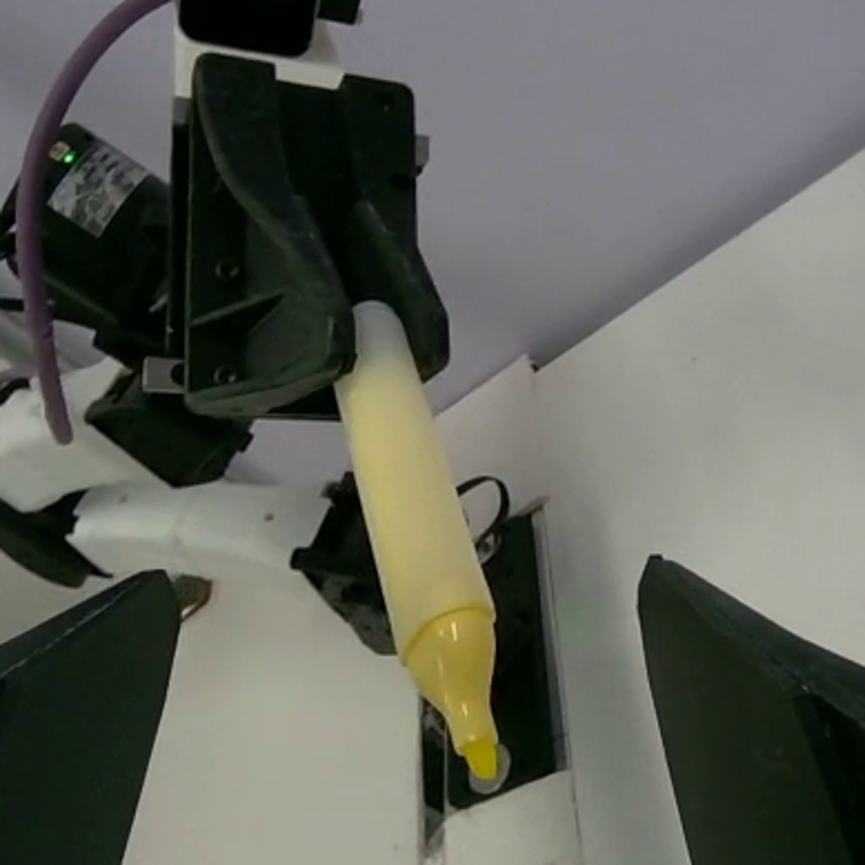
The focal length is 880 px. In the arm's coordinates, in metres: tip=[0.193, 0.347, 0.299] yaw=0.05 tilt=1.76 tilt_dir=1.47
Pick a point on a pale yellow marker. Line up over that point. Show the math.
Pale yellow marker: pixel (430, 574)
Going straight down, the gripper lands at: (421, 595)
Offset right in the picture ≈ 0.002 m
Offset up in the picture ≈ 0.004 m
Picture right, in the arm's axes = (cos(yaw), sin(yaw)) = (cos(0.05), sin(0.05)) = (0.999, 0.050)
Picture up, in the arm's axes = (-sin(yaw), cos(yaw)) = (-0.050, 0.999)
Move = offset right × picture right + offset up × picture up = 0.002 × (0.999, 0.050) + 0.004 × (-0.050, 0.999) = (0.002, 0.004) m
New position = tip + move = (0.193, 0.347) + (0.002, 0.004) = (0.195, 0.351) m
Distance to move = √(0.002² + 0.004²) = 0.004 m
Lined up before the move (within 0.02 m)? 0.004 < 0.02, so yes
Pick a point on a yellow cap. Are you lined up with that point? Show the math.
Yellow cap: pixel (450, 652)
Going straight down, the gripper lands at: (421, 595)
Offset right in the picture ≈ 0.002 m
Offset up in the picture ≈ -0.009 m
Picture right, in the arm's axes = (cos(yaw), sin(yaw)) = (cos(0.05), sin(0.05)) = (0.999, 0.050)
Picture up, in the arm's axes = (-sin(yaw), cos(yaw)) = (-0.050, 0.999)
Move = offset right × picture right + offset up × picture up = 0.002 × (0.999, 0.050) + (-0.009) × (-0.050, 0.999) = (0.002, -0.009) m
New position = tip + move = (0.193, 0.347) + (0.002, -0.009) = (0.195, 0.338) m
Distance to move = √(0.002² + (-0.009)²) = 0.009 m
Lined up (within 0.02 m)? 0.009 < 0.02, so yes
